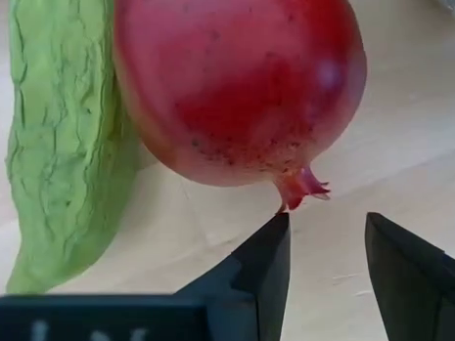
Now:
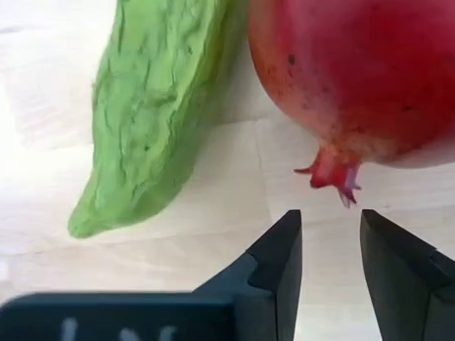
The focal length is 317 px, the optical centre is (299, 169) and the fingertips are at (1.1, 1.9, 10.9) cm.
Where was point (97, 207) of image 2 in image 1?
[31, 269]
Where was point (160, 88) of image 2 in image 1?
[69, 149]
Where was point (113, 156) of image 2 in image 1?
[37, 218]
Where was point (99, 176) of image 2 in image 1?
[28, 240]
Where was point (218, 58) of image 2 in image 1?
[117, 112]
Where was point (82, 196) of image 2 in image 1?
[16, 263]
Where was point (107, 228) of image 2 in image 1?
[45, 286]
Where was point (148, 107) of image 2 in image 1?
[61, 168]
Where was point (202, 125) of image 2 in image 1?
[118, 172]
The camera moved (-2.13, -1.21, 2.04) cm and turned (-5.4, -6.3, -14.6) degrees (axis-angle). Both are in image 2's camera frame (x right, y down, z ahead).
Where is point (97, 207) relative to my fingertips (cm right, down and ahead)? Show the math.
In image 1: (31, 269)
Lens distortion: small
Corrected for the turn = (31, 269) rotated by (5.4, 6.3, 14.6) degrees = (78, 171)
Disparity in y = 171 − 207 = -36 px
Pixels from centre = 171 − 169 = 2 px
Depth = (focal length × move down − pixels from centre × move ahead) / disparity = (317 × (-1.21) − 2 × 2.04) / (-36) = (-383.57 − 4.08) / (-36) = -387.65 / (-36) = 10.8 cm
Right of the camera = (x − centre x) × depth / focal length = (97 − 299) × 10.8 / 317 = -6.9 cm
Down from the camera = (y − centre y) × depth / focal length = (207 − 169) × 10.8 / 317 = 1.3 cm
Offset = (right, down, depth) − fingertips = (-6.9, 1.3, 10.8) − (1.1, 1.9, 10.9) = (-8.0, -0.6, -0.1) cm
Between the fingers? no
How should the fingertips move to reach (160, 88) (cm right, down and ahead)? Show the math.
In image 1: (69, 149)
Lens distortion: small, but the shift is too small to rely on once the turn is undone
Depth by eye ≈ 10.2 cm
Right of the camera = (x − centre x) × depth / focal length = (160 − 299) × 10.2 / 317 = -4.5 cm
Down from the camera = (y − centre y) × depth / focal length = (88 − 169) × 10.2 / 317 = -2.6 cm
Offset = (right, down, depth) − fingertips = (-4.5, -2.6, 10.2) − (1.1, 1.9, 10.9) = (-5.6, -4.5, -0.7) cm
Between the fingers? no
